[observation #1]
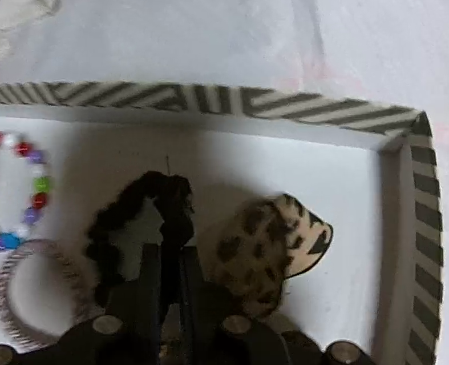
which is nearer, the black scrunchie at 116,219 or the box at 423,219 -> the box
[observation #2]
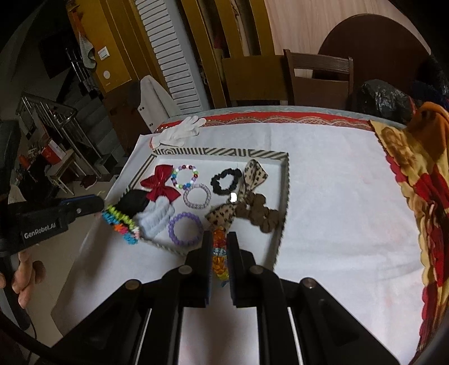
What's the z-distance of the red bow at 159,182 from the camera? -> 36.2cm
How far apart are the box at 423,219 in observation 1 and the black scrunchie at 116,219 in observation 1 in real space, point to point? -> 13.3cm
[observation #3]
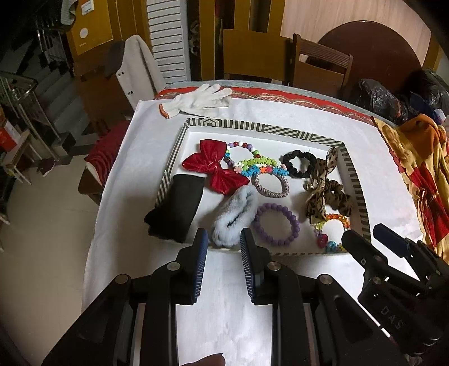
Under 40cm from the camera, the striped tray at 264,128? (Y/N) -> Y
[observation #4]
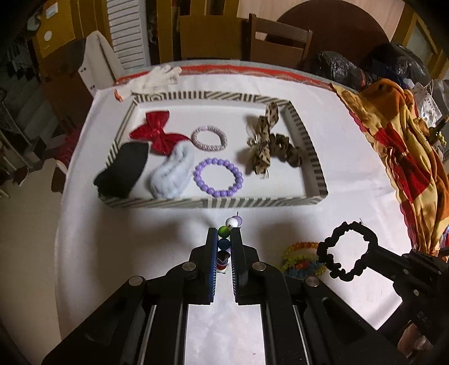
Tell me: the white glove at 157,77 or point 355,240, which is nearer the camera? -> point 355,240
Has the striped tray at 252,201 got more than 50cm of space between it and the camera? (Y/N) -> N
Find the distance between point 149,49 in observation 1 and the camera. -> 21.1cm
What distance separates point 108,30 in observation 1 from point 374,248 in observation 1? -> 21.8cm
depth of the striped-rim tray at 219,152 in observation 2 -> 36.4cm
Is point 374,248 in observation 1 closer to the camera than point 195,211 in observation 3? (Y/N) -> Y
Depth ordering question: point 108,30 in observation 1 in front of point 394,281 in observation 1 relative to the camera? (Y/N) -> N
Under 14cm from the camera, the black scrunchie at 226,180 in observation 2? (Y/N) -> N
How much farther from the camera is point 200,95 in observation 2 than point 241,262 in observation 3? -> 81.4cm
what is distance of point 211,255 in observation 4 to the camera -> 9.3cm
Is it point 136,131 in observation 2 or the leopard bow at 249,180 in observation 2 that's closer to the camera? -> the leopard bow at 249,180 in observation 2
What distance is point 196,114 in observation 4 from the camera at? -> 31.2cm
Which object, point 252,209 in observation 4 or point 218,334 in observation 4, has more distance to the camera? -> point 252,209 in observation 4
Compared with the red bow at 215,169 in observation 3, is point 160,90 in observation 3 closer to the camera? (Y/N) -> N
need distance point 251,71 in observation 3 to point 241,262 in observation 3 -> 92.6cm
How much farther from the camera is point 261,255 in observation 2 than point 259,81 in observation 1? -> 4.6cm
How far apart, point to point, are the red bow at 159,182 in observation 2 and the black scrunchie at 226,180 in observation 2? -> 14.4cm
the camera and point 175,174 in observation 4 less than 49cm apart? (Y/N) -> Y
